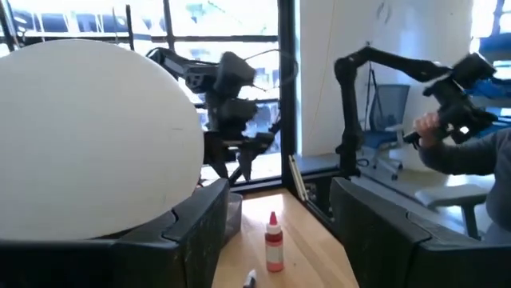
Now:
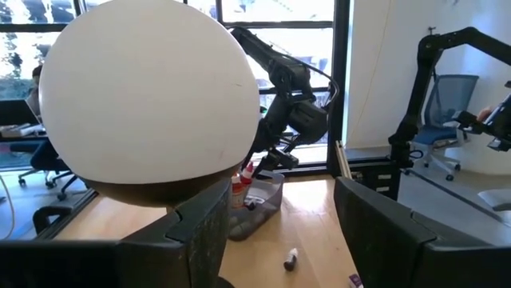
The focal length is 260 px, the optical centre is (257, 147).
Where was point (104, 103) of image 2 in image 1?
[28, 160]
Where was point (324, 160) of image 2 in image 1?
[279, 174]
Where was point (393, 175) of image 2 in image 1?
hidden
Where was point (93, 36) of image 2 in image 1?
[12, 88]
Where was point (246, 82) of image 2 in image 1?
[187, 124]
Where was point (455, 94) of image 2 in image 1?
[393, 101]
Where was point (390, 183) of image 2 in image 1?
hidden
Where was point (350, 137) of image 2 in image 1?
[305, 145]
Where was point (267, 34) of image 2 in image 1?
[219, 47]
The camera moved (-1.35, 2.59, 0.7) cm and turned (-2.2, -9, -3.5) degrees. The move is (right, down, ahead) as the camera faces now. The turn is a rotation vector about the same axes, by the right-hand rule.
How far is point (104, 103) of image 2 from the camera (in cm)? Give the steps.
Match in image 1: (28, 160)
Lens distortion: small
Corrected for the turn = (28, 160) rotated by (2.2, 9, 3.5) degrees = (92, 138)
Disparity in y = 138 - 103 = 35 px
Pixels from centre = 138 - 147 = -9 px
Depth = (focal length × move down - pixels from centre × move ahead) / disparity = (260 × 2.59 - (-9) × 0.7) / 35 = (673.4 - (-6.3)) / 35 = 679.7 / 35 = 19.4 cm
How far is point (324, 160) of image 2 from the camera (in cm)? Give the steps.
Match in image 1: (279, 174)
Lens distortion: small
Corrected for the turn = (279, 174) rotated by (2.2, 9, 3.5) degrees = (319, 167)
Disparity in y = 167 - 160 = 7 px, too small to triangulate
Depth ≈ 90.2 cm
